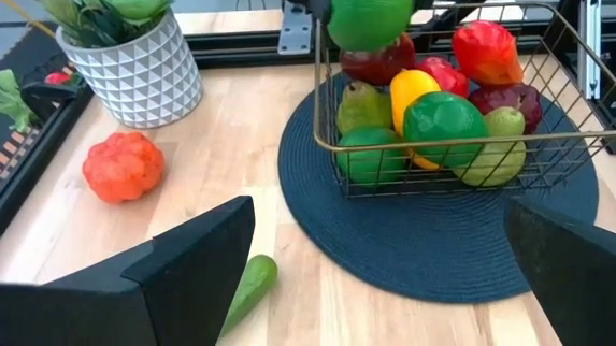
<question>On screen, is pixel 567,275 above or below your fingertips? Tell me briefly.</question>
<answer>In the photo, pixel 567,275 is below the fingertips.</answer>
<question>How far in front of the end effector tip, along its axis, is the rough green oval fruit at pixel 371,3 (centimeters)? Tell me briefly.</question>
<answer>About 10.8 cm along the axis.</answer>
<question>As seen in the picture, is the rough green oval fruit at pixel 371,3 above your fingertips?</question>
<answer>Yes.</answer>
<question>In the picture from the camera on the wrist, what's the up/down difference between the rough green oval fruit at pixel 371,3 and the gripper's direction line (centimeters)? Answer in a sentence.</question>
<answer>The rough green oval fruit at pixel 371,3 is 6.9 cm up.</answer>
